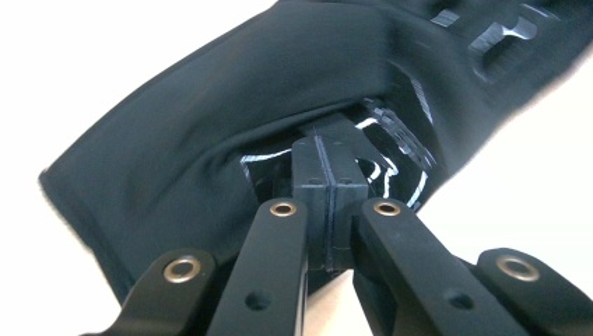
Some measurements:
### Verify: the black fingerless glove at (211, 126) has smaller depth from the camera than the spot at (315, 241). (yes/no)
no

